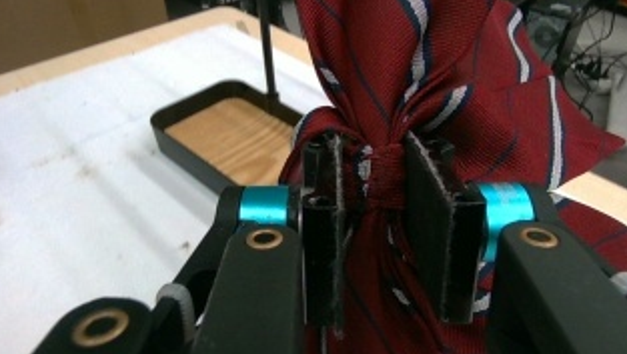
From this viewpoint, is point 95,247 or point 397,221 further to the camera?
point 95,247

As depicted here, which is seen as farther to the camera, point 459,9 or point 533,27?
point 533,27

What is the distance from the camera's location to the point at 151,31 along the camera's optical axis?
1.993 feet

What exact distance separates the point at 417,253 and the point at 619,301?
0.04 metres

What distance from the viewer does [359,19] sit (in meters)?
0.10

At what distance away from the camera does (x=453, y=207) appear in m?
0.08

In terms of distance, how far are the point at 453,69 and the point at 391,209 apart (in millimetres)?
39

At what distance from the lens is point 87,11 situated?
5.671ft

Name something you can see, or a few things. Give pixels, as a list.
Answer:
- bow tie [405,25]

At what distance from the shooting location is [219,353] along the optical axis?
0.163 feet

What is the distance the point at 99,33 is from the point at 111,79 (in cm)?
156.2

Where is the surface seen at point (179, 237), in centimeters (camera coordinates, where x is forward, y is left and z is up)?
(31.7, 9.6, -4.3)

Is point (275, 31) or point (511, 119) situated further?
point (275, 31)

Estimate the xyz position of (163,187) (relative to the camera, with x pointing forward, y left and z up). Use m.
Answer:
(0.355, 0.120, -0.008)

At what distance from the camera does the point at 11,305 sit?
0.914 ft

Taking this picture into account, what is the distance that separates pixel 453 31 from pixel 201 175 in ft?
0.91

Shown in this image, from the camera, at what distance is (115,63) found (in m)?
0.51

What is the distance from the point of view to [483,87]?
0.391 feet
